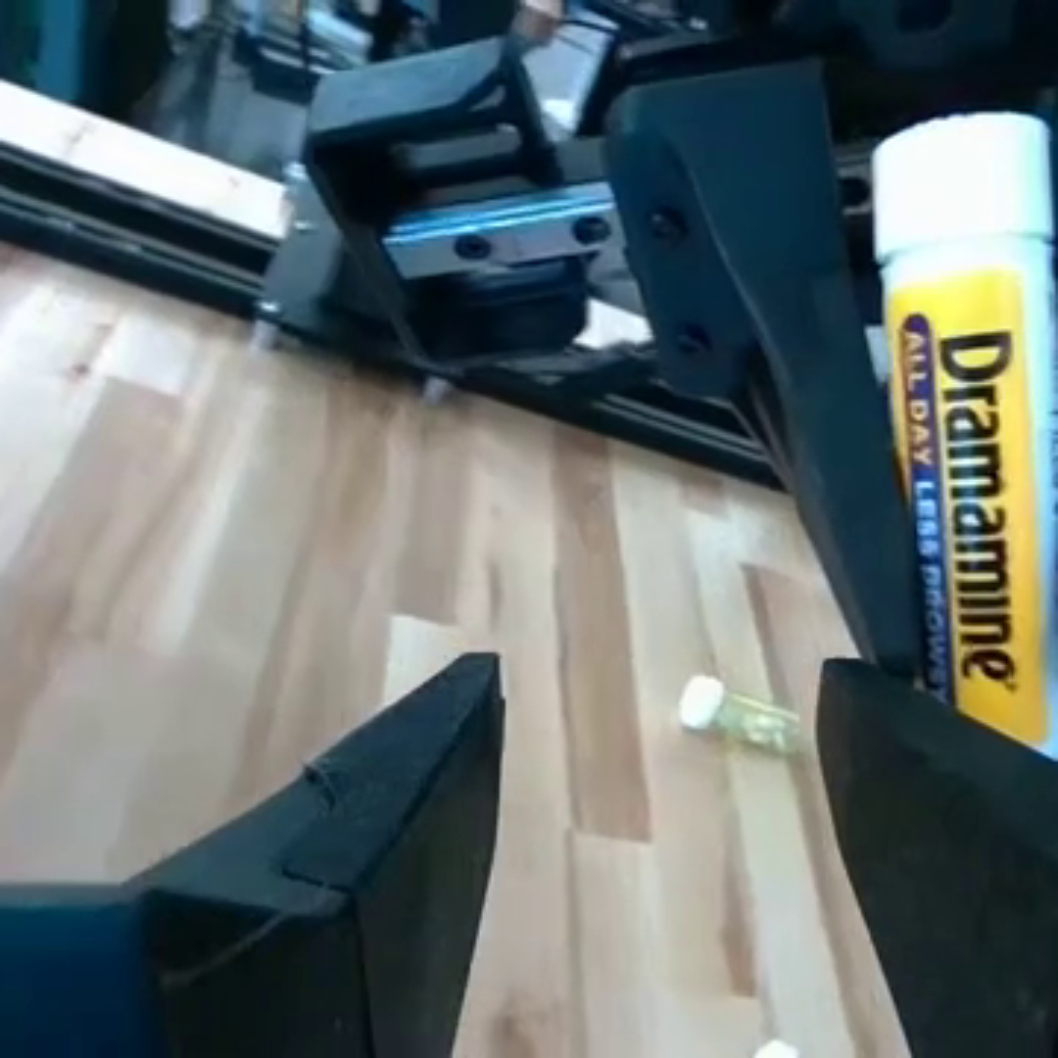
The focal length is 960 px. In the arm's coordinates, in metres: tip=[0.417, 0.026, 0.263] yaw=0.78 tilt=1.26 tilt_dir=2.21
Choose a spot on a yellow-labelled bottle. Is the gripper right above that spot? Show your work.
Yellow-labelled bottle: pixel (977, 442)
Going straight down, the gripper lands: below the picture
Error right in the picture ≈ 0.018 m
Error up in the picture ≈ 0.014 m
Picture right, in the arm's axes = (cos(yaw), sin(yaw)) = (cos(0.78), sin(0.78)) = (0.711, 0.703)
Picture up, in the arm's axes = (-sin(yaw), cos(yaw)) = (-0.703, 0.711)
Move = error right × picture right + error up × picture up = 0.018 × (0.711, 0.703) + 0.014 × (-0.703, 0.711) = (0.003, 0.023) m
Target = tip + move = (0.417, 0.026) + (0.003, 0.023) = (0.420, 0.049) m
Length of the move = √(0.003² + 0.023²) = 0.023 m
Lined up (within 0.02 m)? 0.023 ≥ 0.02, so no
